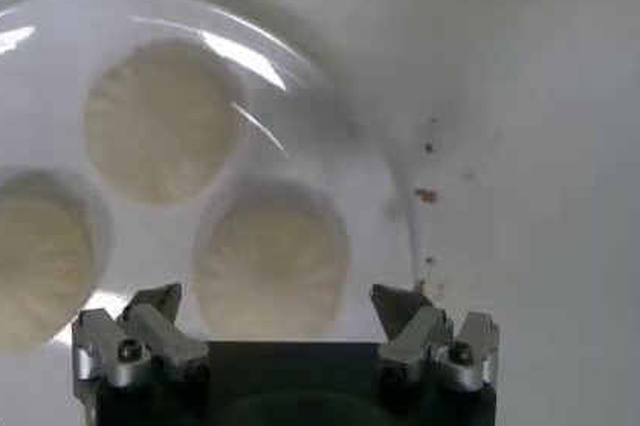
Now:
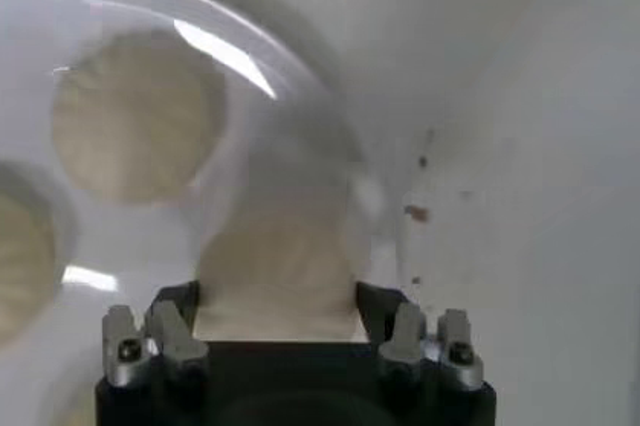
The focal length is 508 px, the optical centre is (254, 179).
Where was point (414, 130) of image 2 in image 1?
[419, 118]
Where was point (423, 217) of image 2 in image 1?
[433, 199]
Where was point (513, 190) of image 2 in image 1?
[517, 169]
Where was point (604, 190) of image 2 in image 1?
[604, 165]
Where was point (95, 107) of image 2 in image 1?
[123, 114]
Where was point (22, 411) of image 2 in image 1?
[70, 397]
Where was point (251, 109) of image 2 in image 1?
[267, 107]
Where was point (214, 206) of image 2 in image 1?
[236, 199]
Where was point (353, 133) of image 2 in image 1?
[361, 124]
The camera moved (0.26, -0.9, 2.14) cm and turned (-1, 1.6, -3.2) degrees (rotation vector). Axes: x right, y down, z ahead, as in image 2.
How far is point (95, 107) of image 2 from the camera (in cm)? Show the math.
Same point in image 1: (123, 114)
Lens distortion: small
Without the rotation = (123, 114) rotated by (1, -1.6, 3.2) degrees = (112, 97)
Disparity in x = 112 - 95 = 17 px
Pixels from centre = 112 - 254 = -142 px
Depth = (focal length · move right - pixels from centre · move ahead) / disparity = (508 · 0.26 - (-142) · 2.14) / 17 = (132.08 - (-303.88)) / 17 = 435.96 / 17 = 25.6 cm
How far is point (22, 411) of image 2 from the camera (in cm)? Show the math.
Same point in image 1: (70, 397)
Lens distortion: small
Without the rotation = (70, 397) rotated by (1, -1.6, 3.2) degrees = (43, 378)
Disparity in y = 378 - 411 = -33 px
Pixels from centre = 378 - 179 = 199 px
Depth = (focal length · move down - pixels from centre · move ahead) / disparity = (508 · (-0.9) - 199 · 2.14) / (-33) = (-457.2 - 425.86) / (-33) = -883.06 / (-33) = 26.8 cm
